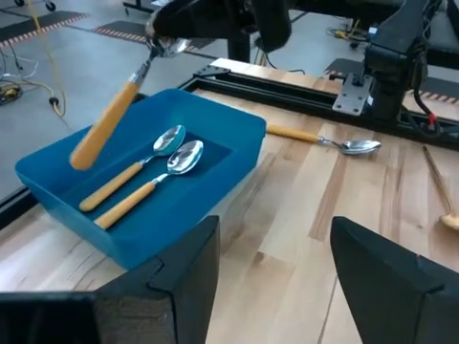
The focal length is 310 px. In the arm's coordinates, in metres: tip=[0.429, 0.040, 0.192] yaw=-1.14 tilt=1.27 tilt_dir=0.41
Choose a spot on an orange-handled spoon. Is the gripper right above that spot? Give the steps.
Orange-handled spoon: at (108, 120)
Going straight down, the gripper lands: below the image
Offset right in the image ~ -0.137 m
Offset up in the image ~ 0.182 m
Image right, in the arm's axes = (cos(yaw), sin(yaw)) = (cos(-1.14), sin(-1.14)) = (0.418, -0.909)
Image up, in the arm's axes = (-sin(yaw), cos(yaw)) = (0.909, 0.418)
Move = offset right * image right + offset up * image up = -0.137 * (0.418, -0.909) + 0.182 * (0.909, 0.418) = (0.108, 0.201) m
New position = tip + move = (0.429, 0.040) + (0.108, 0.201) = (0.537, 0.241) m
Length of the move = sqrt(0.108**2 + 0.201**2) = 0.228 m
Lined up (within 0.02 m)? 0.228 >= 0.02, so no
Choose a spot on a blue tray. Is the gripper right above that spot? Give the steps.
Blue tray: at (131, 238)
Going straight down, the gripper lands: below the image
Offset right in the image ~ -0.103 m
Offset up in the image ~ 0.104 m
Image right, in the arm's axes = (cos(yaw), sin(yaw)) = (cos(-1.14), sin(-1.14)) = (0.418, -0.909)
Image up, in the arm's axes = (-sin(yaw), cos(yaw)) = (0.909, 0.418)
Move = offset right * image right + offset up * image up = -0.103 * (0.418, -0.909) + 0.104 * (0.909, 0.418) = (0.051, 0.137) m
New position = tip + move = (0.429, 0.040) + (0.051, 0.137) = (0.480, 0.177) m
Length of the move = sqrt(0.051**2 + 0.137**2) = 0.146 m
Lined up (within 0.02 m)? 0.146 >= 0.02, so no
